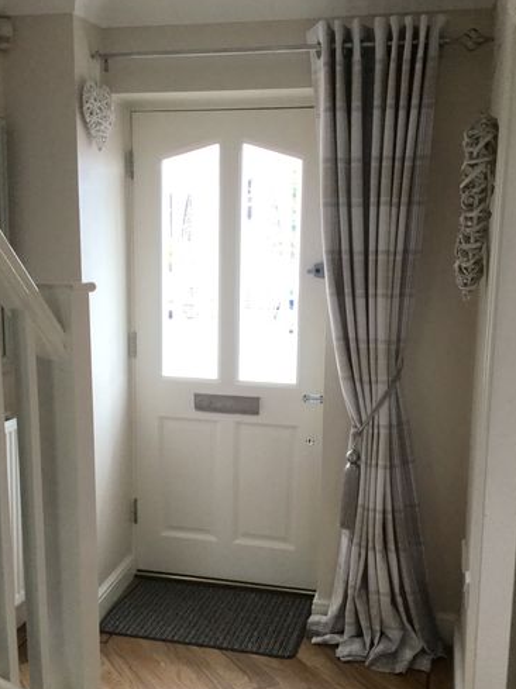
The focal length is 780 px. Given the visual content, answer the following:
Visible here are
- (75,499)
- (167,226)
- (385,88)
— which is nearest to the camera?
(75,499)

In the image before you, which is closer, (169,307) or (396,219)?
(396,219)

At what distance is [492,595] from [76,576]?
43.6 inches

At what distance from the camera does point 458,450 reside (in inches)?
119

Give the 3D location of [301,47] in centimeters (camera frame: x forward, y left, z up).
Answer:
(293, -16, 110)

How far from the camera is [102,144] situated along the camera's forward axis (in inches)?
123

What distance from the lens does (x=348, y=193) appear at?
2.89 meters

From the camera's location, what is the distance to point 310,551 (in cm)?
347

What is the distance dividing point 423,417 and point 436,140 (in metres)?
1.05

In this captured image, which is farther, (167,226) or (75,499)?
(167,226)

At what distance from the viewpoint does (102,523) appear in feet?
10.8

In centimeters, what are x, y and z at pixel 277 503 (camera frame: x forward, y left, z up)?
(348, -9, -72)

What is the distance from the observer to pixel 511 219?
6.31 feet

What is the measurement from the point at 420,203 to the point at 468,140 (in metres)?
0.57

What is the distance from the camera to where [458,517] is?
9.99ft

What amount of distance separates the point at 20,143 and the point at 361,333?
4.88ft

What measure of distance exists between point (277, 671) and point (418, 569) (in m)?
0.67

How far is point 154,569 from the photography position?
12.0ft

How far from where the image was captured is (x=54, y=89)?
295 centimetres

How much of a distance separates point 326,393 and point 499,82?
1317 millimetres

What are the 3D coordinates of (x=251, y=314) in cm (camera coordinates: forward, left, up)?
(339, 3, 13)

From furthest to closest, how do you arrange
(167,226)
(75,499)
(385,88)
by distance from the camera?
(167,226)
(385,88)
(75,499)
